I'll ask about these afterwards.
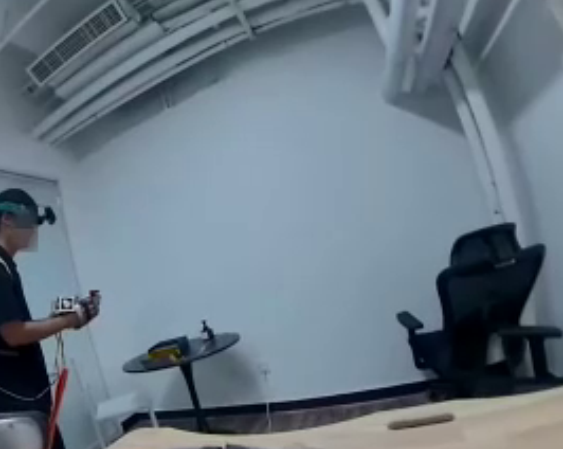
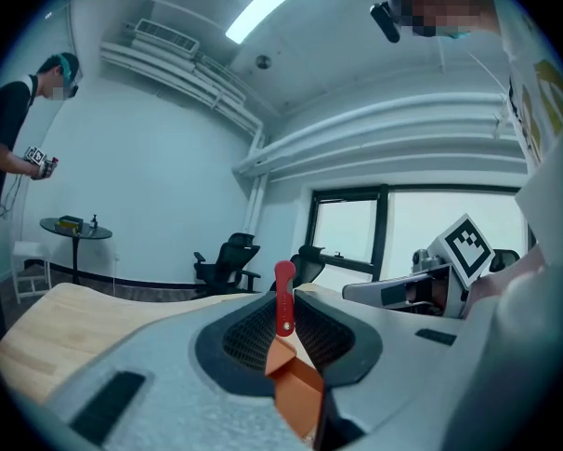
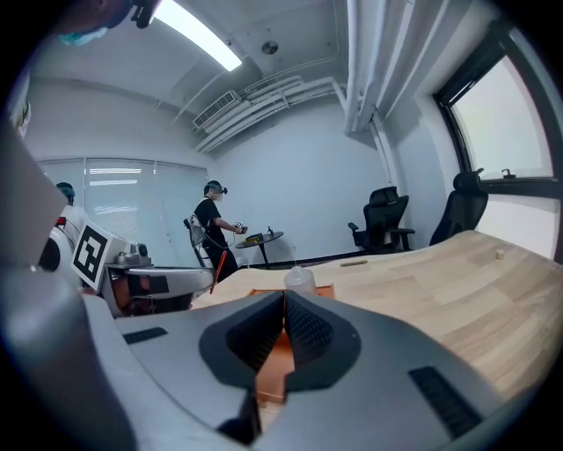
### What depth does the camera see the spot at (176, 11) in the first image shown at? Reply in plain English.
I'd say 2.04m.

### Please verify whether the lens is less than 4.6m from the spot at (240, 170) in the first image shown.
yes

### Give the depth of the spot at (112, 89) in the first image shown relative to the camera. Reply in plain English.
Estimated at 2.21m.

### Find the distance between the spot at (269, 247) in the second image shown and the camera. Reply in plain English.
About 1.93m.

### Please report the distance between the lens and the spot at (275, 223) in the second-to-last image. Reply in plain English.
Approximately 1.95m.

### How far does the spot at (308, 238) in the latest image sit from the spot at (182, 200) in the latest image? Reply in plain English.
2.25m

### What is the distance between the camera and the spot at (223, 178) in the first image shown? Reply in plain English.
It's 2.34m away.

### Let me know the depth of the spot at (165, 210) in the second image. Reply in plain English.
The depth is 1.48m.

